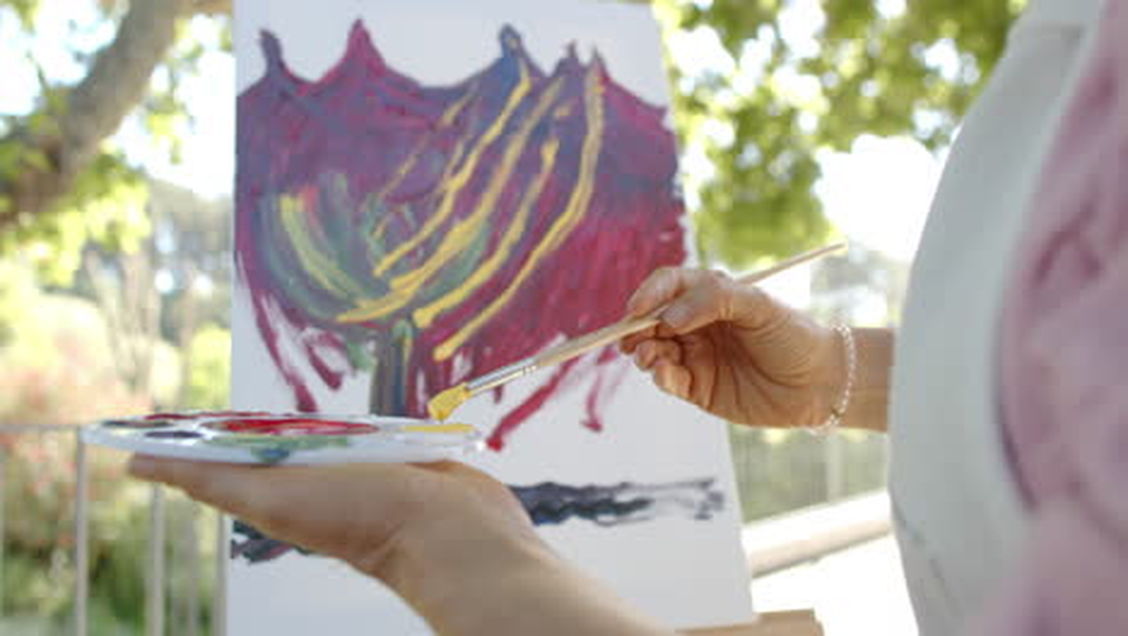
<question>I need the actual distance from the paint palette near (285,437) to the paintbrush near (586,345), not the on-screen one.</question>
<answer>Approximately 19 centimetres.</answer>
<question>What's the depth to the paint palette near (285,437)?</question>
<answer>Approximately 55 centimetres.</answer>
<question>What is the distance between the camera and the paintbrush near (586,345)?</question>
<answer>Approximately 69 centimetres.</answer>
<question>Along its longest axis, how long is the paintbrush near (586,345)?</question>
<answer>Approximately 22 centimetres.</answer>
<question>how long the wooden brush handle near (654,314) in real life</question>
<answer>Approximately 16 centimetres.</answer>
<question>what length is the paint palette near (285,437)</question>
<answer>Approximately 15 centimetres.</answer>
